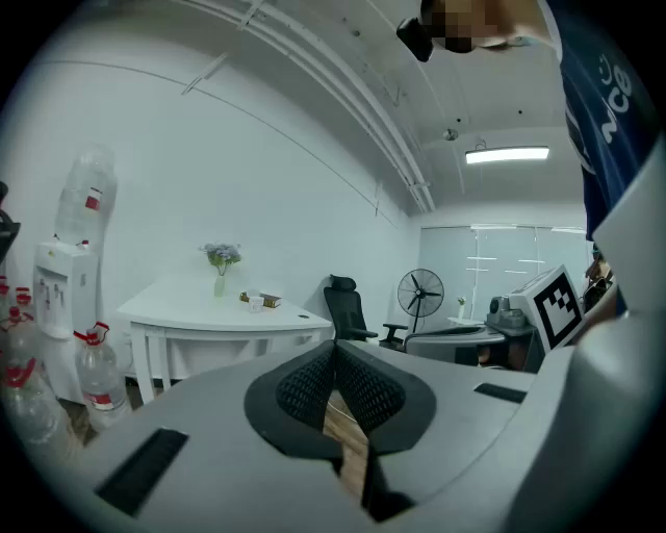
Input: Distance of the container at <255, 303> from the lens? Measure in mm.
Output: 721 millimeters
